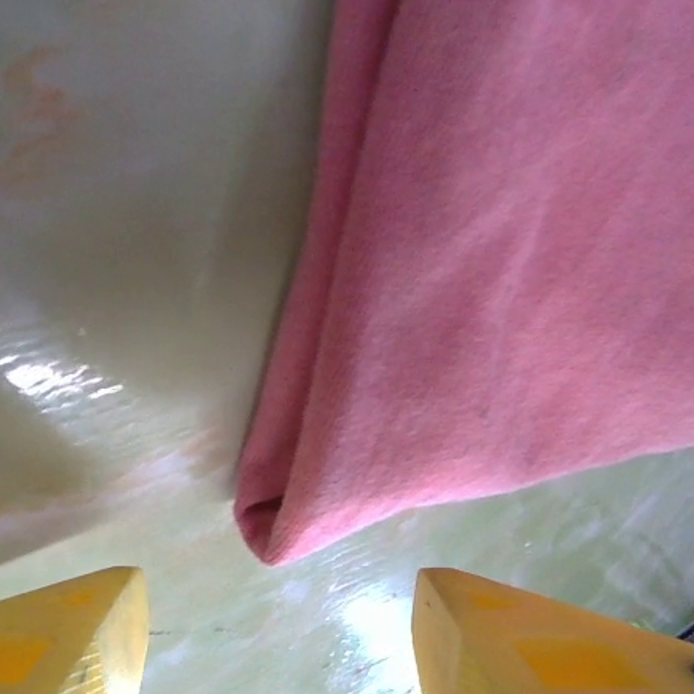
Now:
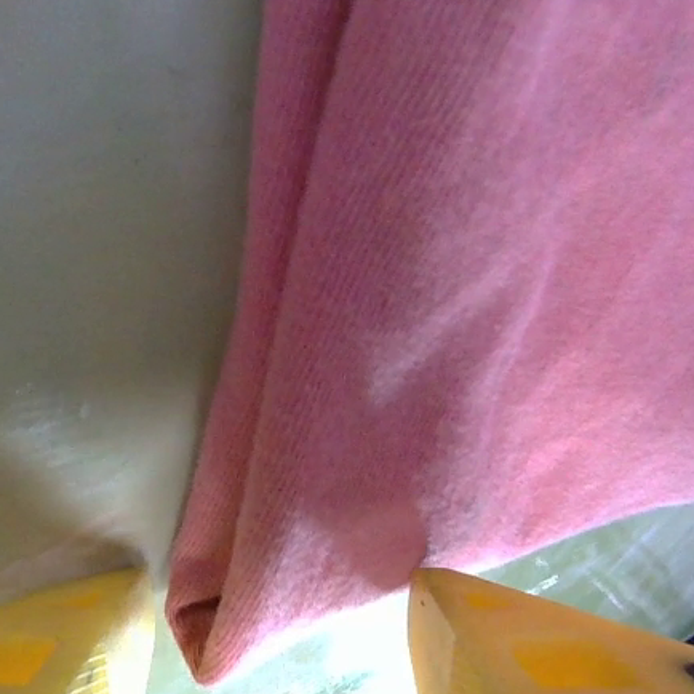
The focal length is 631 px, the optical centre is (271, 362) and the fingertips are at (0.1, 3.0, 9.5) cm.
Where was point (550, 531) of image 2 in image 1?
[552, 463]
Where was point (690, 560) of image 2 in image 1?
[690, 535]
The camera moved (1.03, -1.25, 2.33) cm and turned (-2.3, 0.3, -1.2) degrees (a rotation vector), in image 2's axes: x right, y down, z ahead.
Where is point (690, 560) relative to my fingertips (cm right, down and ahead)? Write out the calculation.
Same point in image 1: (690, 535)
Lens distortion: small
Without the rotation = (690, 535) rotated by (2.3, -0.3, 1.2) degrees = (678, 516)
Parallax in y = 516 − 560 = -44 px
Pixels from centre = 516 − 362 = 154 px
Depth = (focal length × move down − pixels from centre × move ahead) / parallax = (631 × (-1.25) − 154 × 2.33) / (-44) = (-788.75 − 358.82) / (-44) = -1147.57 / (-44) = 26.1 cm
Right of the camera ≈ 17.5 cm
Down from the camera ≈ 8.3 cm
Offset = (right, down, depth) − fingertips = (17.5, 8.3, 26.1) − (0.1, 3.0, 9.5) = (17.4, 5.3, 16.6) cm
Is that point where the fingertips would close? no
